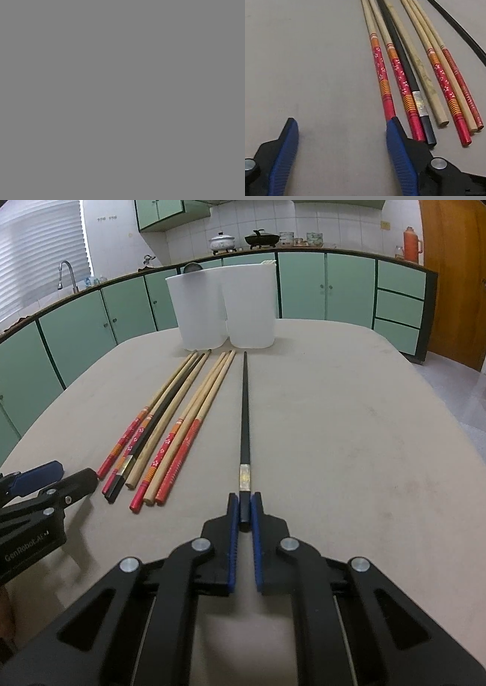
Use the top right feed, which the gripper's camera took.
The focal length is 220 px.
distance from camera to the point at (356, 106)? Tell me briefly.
14.2 centimeters, roughly.

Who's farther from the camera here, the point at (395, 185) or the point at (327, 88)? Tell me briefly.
The point at (327, 88), by depth.

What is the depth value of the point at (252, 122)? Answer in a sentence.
It's about 12.5 centimeters away.

